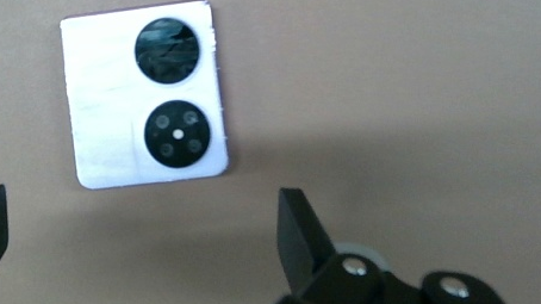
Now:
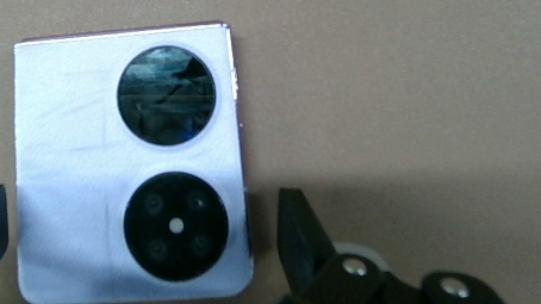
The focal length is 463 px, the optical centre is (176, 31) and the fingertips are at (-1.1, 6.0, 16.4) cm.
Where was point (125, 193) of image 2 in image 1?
[144, 116]
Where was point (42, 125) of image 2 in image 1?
[85, 75]
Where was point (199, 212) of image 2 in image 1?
[192, 125]
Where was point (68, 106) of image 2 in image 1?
[102, 61]
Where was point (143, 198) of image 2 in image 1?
[155, 118]
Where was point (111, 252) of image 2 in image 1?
[136, 152]
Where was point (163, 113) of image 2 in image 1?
[166, 63]
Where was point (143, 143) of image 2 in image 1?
[153, 83]
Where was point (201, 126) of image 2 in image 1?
[192, 70]
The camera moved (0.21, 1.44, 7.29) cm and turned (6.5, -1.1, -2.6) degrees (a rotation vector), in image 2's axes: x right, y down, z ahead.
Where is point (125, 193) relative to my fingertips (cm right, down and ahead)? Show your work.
In image 1: (144, 116)
Lens distortion: small
With the camera's turn undone = (144, 116) rotated by (-6.5, 1.1, 2.6) degrees = (147, 170)
Shift in y = 170 - 193 = -23 px
Pixels from centre = 170 - 31 = 139 px
Depth = (focal length × move down - pixels from centre × move ahead) / shift = (463 × 1.44 - 139 × 7.29) / (-23) = (666.72 - 1013.31) / (-23) = -346.59 / (-23) = 15.1 cm
Right of the camera = (x - centre x) × depth / focal length = (125 - 176) × 15.1 / 463 = -1.7 cm
Down from the camera = (y - centre y) × depth / focal length = (193 - 31) × 15.1 / 463 = 5.3 cm
Offset = (right, down, depth) - fingertips = (-1.7, 5.3, 15.1) - (-1.1, 6.0, 16.4) = (-0.6, -0.7, -1.3) cm
Between the fingers? yes
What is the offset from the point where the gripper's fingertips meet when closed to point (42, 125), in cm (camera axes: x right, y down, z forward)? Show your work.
In image 1: (85, 75)
Lens distortion: small
With the camera's turn undone = (85, 75) rotated by (-6.5, 1.1, 2.6) degrees = (90, 124)
Shift in x = 90 - 42 = 48 px
Pixels from centre = 90 - 176 = -86 px
Depth = (focal length × move right - pixels from centre × move ahead) / shift = (463 × 0.21 - (-86) × 7.29) / 48 = (97.23 - (-626.94)) / 48 = 724.17 / 48 = 15.1 cm
Right of the camera = (x - centre x) × depth / focal length = (42 - 176) × 15.1 / 463 = -4.4 cm
Down from the camera = (y - centre y) × depth / focal length = (125 - 31) × 15.1 / 463 = 3.1 cm
Offset = (right, down, depth) - fingertips = (-4.4, 3.1, 15.1) - (-1.1, 6.0, 16.4) = (-3.3, -2.9, -1.3) cm
Between the fingers? no
